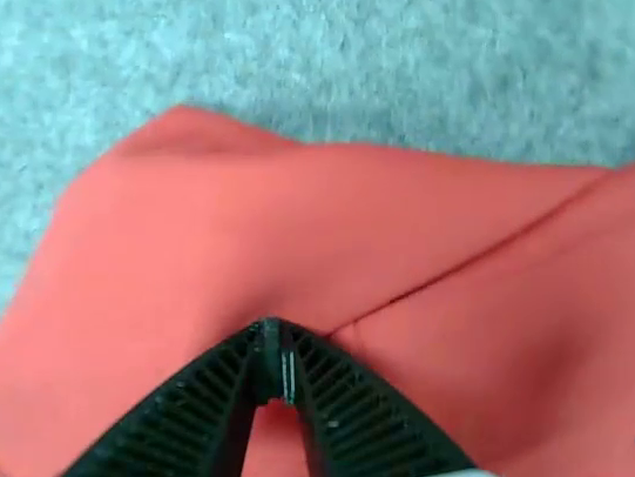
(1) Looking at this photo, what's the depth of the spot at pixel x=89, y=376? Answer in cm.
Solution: 14.1 centimeters
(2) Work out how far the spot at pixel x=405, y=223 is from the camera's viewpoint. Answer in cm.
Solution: 13.3 centimeters
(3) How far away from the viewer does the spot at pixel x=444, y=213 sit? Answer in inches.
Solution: 5.3 inches
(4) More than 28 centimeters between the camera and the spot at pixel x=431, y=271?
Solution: no
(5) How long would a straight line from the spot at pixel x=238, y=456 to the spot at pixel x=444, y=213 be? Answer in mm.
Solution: 74 millimeters
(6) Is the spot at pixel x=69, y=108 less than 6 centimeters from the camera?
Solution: no
